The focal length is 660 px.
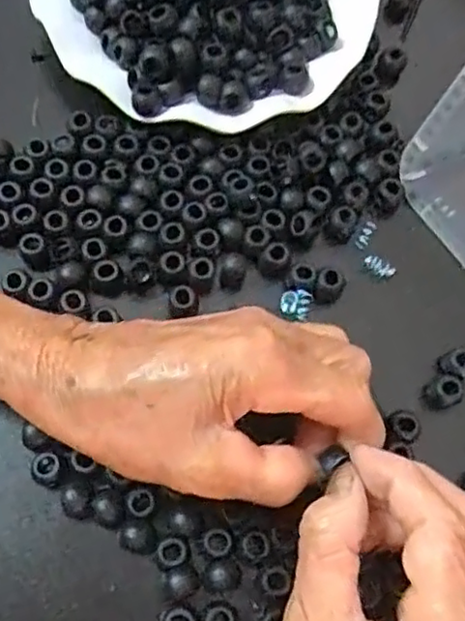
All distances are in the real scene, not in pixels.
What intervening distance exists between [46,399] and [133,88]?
0.179 meters

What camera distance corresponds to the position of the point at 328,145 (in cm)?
35.0

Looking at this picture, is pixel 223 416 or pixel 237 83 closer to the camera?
pixel 223 416

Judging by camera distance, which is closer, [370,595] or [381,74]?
[370,595]

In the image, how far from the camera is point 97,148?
336 mm

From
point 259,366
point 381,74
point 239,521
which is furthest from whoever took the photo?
point 381,74

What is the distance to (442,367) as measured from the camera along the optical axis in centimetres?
31.9

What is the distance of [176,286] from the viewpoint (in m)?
0.315

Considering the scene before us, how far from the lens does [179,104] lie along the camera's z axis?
0.335 metres

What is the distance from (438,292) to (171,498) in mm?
168

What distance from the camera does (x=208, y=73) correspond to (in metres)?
0.335

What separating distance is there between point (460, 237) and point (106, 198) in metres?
0.182

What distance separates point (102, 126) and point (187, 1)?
0.076 meters

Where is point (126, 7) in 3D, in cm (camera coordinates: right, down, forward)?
(-5.5, -15.6, 34.2)

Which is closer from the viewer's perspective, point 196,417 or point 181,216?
point 196,417

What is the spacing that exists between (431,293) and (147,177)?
0.155 meters

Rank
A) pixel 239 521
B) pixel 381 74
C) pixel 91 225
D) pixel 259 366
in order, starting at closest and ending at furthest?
pixel 259 366
pixel 239 521
pixel 91 225
pixel 381 74

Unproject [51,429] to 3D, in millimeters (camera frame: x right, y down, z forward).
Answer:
(-65, 43, 231)

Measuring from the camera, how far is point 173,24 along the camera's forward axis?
335mm

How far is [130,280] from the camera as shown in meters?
0.314

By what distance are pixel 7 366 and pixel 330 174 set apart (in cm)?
19.4

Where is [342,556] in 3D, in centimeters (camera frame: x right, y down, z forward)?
(3.6, 8.1, 21.5)

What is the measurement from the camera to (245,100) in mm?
343
